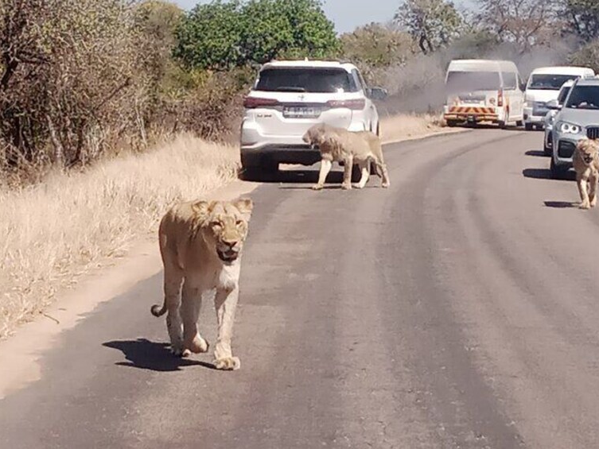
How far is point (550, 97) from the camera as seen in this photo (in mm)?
36198

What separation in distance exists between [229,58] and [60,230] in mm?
33706

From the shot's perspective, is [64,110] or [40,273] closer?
[40,273]

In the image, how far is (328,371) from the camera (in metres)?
7.46

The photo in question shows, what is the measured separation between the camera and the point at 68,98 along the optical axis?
19073 mm

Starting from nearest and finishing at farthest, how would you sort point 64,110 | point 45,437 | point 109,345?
1. point 45,437
2. point 109,345
3. point 64,110

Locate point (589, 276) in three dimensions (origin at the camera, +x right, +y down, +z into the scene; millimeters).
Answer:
(2573, 459, 11067)

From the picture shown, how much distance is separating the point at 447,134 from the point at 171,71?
8.71 m

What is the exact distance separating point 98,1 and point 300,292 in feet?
29.8

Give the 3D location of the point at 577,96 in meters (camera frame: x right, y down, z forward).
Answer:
(4.83, -2.22, 21.59)

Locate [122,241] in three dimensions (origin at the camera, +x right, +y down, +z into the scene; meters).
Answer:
(-1.73, 0.16, 12.22)

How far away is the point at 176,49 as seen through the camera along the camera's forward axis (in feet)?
146

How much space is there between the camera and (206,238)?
7.02m

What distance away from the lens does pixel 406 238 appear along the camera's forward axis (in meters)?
13.2

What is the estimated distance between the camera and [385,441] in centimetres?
610

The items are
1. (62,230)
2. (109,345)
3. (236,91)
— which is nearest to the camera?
(109,345)

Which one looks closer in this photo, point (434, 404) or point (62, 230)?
point (434, 404)

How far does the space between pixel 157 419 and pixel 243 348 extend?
165 cm

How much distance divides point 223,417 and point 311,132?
1126 centimetres

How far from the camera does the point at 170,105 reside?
86.1 ft

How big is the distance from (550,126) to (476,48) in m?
40.8

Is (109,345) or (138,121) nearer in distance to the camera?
(109,345)

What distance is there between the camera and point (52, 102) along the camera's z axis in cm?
1897
